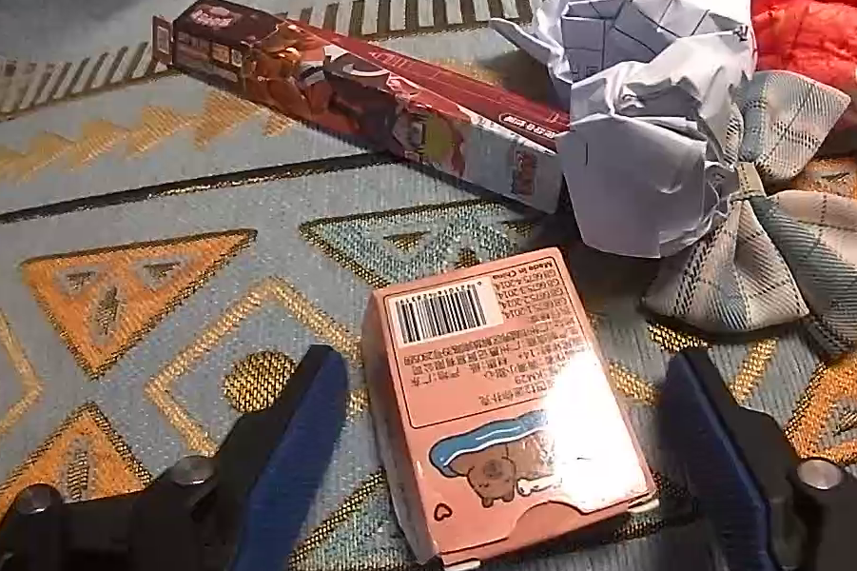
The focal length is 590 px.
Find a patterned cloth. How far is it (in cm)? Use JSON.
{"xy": [82, 292], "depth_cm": 13.5}
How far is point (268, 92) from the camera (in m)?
0.177
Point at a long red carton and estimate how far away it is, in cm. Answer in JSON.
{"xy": [367, 92], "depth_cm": 15.7}
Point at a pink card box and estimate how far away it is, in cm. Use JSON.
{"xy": [500, 406], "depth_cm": 10.1}
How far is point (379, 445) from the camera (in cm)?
11.5
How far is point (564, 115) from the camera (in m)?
0.152
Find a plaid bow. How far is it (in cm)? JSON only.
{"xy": [776, 254], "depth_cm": 12.8}
